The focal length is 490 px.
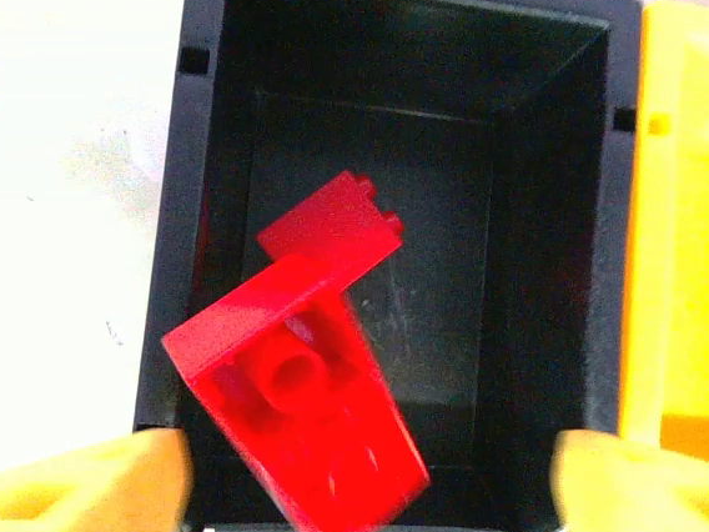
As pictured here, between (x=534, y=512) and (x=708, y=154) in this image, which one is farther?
(x=708, y=154)

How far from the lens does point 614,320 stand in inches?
4.97

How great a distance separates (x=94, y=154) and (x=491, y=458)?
18.9 cm

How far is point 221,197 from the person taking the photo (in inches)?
5.56

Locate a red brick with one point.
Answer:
(296, 421)

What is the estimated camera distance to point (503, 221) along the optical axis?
0.189 m

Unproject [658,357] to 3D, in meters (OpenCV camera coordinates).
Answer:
(0.080, 0.024, 0.126)

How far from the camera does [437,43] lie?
0.482 ft

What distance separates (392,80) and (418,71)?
0.46 inches

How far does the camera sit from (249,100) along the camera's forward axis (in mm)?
174

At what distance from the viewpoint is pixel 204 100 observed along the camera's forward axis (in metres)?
0.118

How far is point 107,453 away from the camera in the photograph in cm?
8.0

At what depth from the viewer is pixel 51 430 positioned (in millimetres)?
184

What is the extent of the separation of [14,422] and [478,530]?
6.72 inches

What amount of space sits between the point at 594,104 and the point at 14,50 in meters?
0.207

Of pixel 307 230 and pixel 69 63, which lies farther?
pixel 69 63

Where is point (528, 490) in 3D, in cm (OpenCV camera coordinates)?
(5.4, 6.9, 14.9)

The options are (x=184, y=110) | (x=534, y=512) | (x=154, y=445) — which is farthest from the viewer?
(x=534, y=512)
